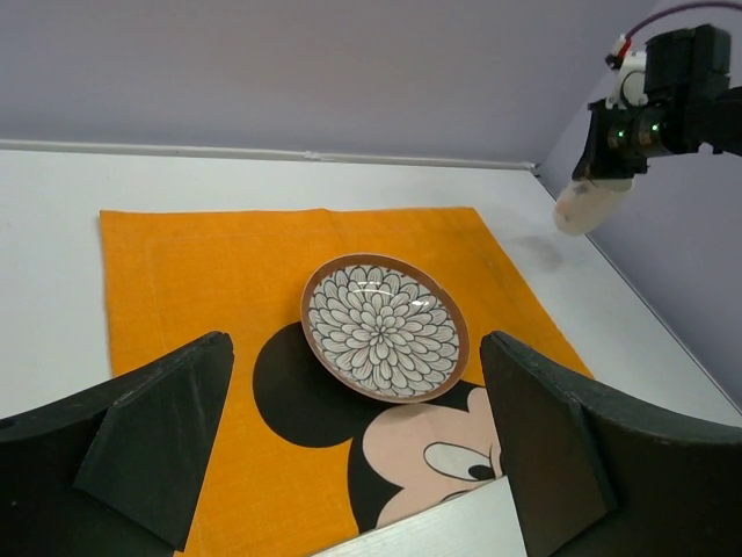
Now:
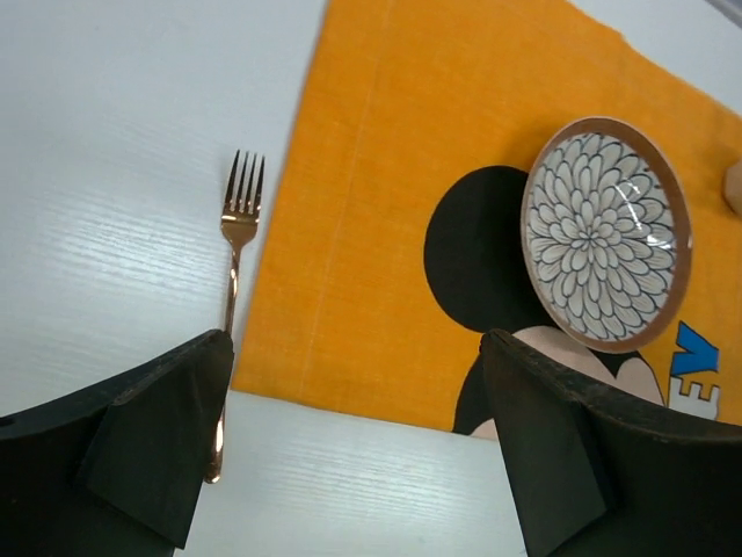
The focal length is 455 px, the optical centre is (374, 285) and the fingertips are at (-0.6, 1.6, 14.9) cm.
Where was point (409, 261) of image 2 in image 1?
[252, 427]
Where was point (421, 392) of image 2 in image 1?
[315, 517]
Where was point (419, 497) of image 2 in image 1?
out of view
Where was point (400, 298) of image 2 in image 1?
[259, 457]
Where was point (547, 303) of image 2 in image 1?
[372, 392]
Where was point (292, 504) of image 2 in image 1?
out of view
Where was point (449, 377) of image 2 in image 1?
[333, 492]
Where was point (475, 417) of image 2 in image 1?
[373, 509]
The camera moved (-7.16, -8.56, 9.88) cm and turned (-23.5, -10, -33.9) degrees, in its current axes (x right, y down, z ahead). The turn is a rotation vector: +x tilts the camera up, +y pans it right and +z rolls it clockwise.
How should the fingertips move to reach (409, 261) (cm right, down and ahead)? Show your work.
In image 1: (252, 427)
Lens distortion: small
Corrected for the turn = (252, 427) rotated by (23.5, 10, 33.9) degrees = (330, 179)
Parallax in y = 179 - 261 = -82 px
Pixels from centre = 179 - 285 = -106 px
Depth = (focal length · move down - pixels from centre · move ahead) / parallax = (455 · (-8.56) - (-106) · 9.88) / (-82) = (-3894.8 - (-1047.28)) / (-82) = -2847.52 / (-82) = 34.7 cm
Right of the camera = (x - centre x) · depth / focal length = (409 - 374) · 34.7 / 455 = 2.7 cm
Down from the camera = (y - centre y) · depth / focal length = (261 - 285) · 34.7 / 455 = -1.8 cm
Offset = (right, down, depth) - fingertips = (2.7, -1.8, 34.7) - (-0.6, 1.6, 14.9) = (3.3, -3.4, 19.8) cm
Would the fingertips close on that exact spot? no
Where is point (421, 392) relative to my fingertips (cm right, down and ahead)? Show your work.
In image 1: (315, 517)
Lens distortion: small
Corrected for the turn = (315, 517) rotated by (23.5, 10, 33.9) degrees = (338, 279)
Parallax in y = 279 - 392 = -113 px
Pixels from centre = 279 - 285 = -6 px
Depth = (focal length · move down - pixels from centre · move ahead) / parallax = (455 · (-8.56) - (-6) · 9.88) / (-113) = (-3894.8 - (-59.28)) / (-113) = -3835.52 / (-113) = 33.9 cm
Right of the camera = (x - centre x) · depth / focal length = (421 - 374) · 33.9 / 455 = 3.5 cm
Down from the camera = (y - centre y) · depth / focal length = (392 - 285) · 33.9 / 455 = 8.0 cm
Offset = (right, down, depth) - fingertips = (3.5, 8.0, 33.9) - (-0.6, 1.6, 14.9) = (4.1, 6.4, 19.0) cm
Would the fingertips close on that exact spot? no
